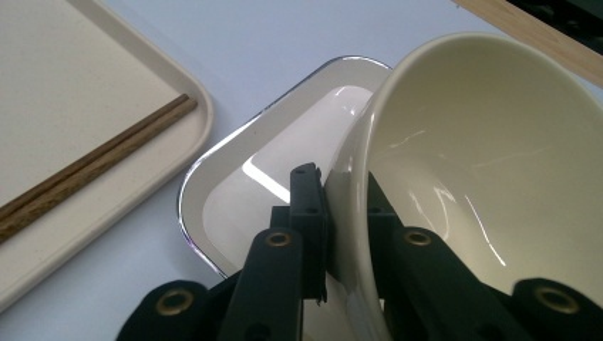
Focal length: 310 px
Pixel (155, 152) is at a depth of 6.0 inches.
In camera coordinates, the bowl at (482, 142) has a depth of 6.3 inches.
The dish at (270, 164) lies at roughly 6.4 inches from the camera.
In this image, the depth of pixel (120, 105) is roughly 6.4 inches.
The extra depth of pixel (452, 176) over pixel (573, 269) is 1.4 inches.
Looking through the camera, pixel (67, 178) is about 5.3 inches away.
